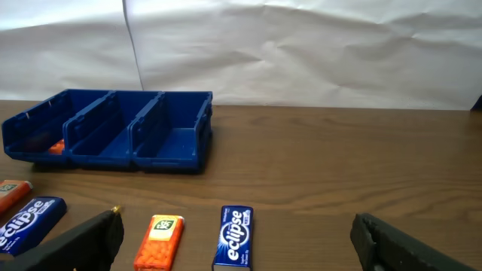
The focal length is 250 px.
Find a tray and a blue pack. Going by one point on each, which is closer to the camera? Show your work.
Tray: pixel (113, 129), depth ≈ 47.0 cm
Blue pack: pixel (231, 237), depth ≈ 25.1 cm
Compare the depths: 25.1 < 47.0
Closer to the camera: blue pack
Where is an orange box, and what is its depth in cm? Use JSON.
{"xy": [157, 230], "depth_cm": 27.6}
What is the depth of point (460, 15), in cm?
49.6
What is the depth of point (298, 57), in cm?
54.5
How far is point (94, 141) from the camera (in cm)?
41.5
